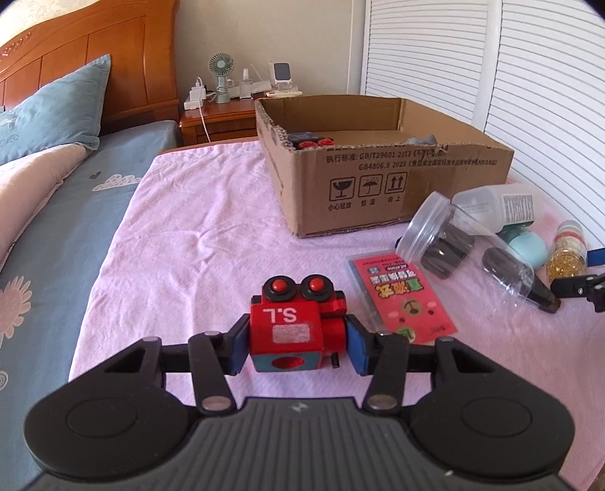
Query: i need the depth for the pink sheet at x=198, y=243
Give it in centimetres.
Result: roughly 22.8 cm
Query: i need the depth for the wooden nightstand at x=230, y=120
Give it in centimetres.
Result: roughly 81.8 cm
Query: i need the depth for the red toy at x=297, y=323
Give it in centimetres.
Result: roughly 12.8 cm
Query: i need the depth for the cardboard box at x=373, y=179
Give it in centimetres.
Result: roughly 20.8 cm
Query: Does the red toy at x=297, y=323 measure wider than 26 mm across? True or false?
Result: true
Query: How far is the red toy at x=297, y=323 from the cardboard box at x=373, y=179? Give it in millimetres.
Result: roughly 134 mm
